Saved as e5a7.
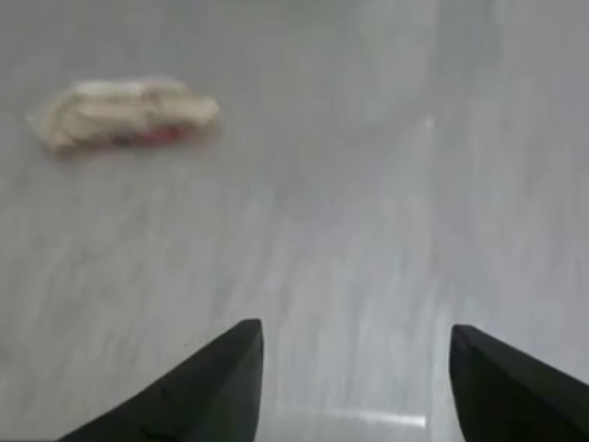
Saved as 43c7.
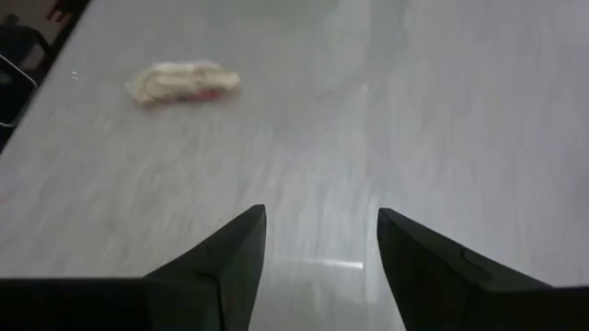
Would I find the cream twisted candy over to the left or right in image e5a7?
left
